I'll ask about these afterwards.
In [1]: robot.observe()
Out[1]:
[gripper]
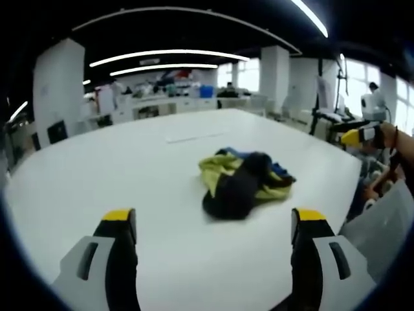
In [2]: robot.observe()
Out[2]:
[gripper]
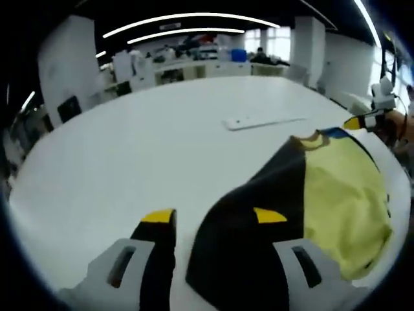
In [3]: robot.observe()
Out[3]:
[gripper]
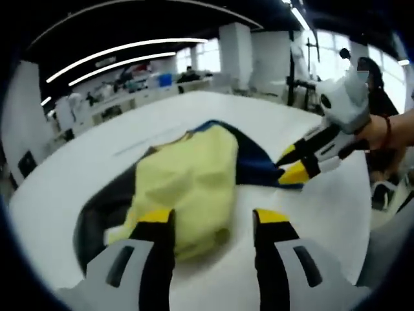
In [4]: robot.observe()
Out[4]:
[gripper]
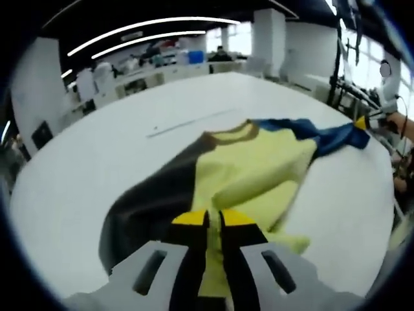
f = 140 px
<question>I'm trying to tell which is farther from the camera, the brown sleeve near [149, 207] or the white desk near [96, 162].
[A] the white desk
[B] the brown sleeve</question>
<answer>[A]</answer>
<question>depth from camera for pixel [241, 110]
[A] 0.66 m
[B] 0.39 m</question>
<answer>[B]</answer>
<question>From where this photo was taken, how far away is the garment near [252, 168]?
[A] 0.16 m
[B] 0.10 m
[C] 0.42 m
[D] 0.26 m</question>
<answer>[A]</answer>
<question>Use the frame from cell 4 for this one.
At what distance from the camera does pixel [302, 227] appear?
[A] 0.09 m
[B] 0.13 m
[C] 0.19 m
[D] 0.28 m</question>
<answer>[B]</answer>
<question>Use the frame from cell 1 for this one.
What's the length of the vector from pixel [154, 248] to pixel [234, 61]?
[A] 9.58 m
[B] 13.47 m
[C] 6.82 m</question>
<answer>[C]</answer>
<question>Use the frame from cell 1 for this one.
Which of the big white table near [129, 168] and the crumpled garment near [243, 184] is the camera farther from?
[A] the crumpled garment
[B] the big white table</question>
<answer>[B]</answer>
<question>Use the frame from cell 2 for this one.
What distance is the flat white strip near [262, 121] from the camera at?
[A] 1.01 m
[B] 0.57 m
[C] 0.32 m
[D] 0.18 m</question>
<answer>[C]</answer>
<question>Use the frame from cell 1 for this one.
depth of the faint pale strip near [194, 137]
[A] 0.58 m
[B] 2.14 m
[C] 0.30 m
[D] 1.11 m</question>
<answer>[A]</answer>
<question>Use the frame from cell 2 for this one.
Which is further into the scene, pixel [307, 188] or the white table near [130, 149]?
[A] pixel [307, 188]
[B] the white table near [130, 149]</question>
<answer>[B]</answer>
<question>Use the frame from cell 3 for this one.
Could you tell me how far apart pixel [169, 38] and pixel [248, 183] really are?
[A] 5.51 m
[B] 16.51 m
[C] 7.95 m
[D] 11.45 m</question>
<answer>[A]</answer>
